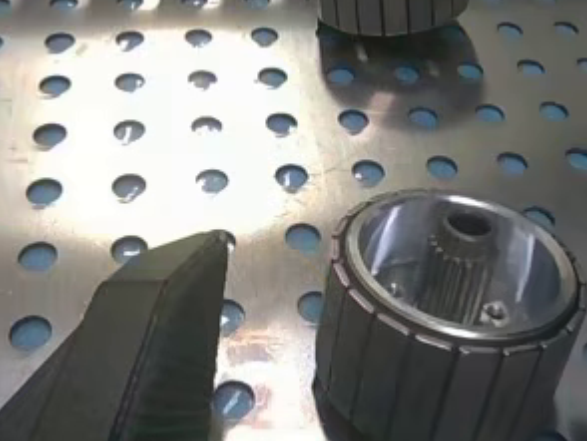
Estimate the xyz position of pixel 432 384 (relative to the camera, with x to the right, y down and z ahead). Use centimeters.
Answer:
(1.8, 2.1, 10.1)

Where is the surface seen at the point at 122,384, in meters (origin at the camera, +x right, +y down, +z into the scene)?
(-0.015, 0.015, 0.070)

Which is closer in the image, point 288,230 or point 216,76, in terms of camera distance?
point 288,230

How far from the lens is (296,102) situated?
0.17m

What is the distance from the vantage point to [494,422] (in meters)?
0.10

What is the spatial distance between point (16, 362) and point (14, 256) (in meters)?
0.02

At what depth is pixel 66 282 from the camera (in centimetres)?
13.1

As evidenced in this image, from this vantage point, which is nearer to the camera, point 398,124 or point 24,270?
point 24,270

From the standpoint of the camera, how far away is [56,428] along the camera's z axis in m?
0.07

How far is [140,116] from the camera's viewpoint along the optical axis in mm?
159

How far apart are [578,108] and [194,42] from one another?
8.7 centimetres

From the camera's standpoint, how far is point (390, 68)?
175 millimetres

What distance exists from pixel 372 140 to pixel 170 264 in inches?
2.91

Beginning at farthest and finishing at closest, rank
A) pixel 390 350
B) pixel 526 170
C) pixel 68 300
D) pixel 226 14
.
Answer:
pixel 226 14 → pixel 526 170 → pixel 68 300 → pixel 390 350

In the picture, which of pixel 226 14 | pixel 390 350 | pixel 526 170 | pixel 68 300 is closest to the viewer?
pixel 390 350

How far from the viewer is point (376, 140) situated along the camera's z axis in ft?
0.52

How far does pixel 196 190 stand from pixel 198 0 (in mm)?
64

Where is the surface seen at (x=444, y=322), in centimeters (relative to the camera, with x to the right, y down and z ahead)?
(1.9, 1.3, 10.0)

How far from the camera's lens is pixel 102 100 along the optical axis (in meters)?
0.16

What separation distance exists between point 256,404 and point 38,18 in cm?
10.8

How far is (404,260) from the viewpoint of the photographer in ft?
0.38

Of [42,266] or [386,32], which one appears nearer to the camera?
[42,266]
